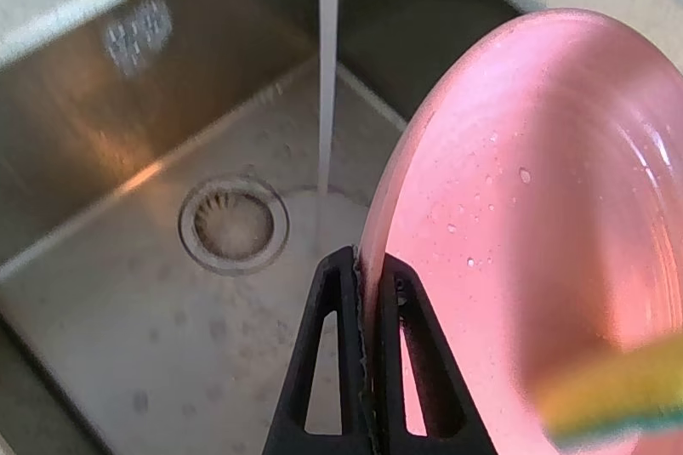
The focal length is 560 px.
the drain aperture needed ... 4.7 inches
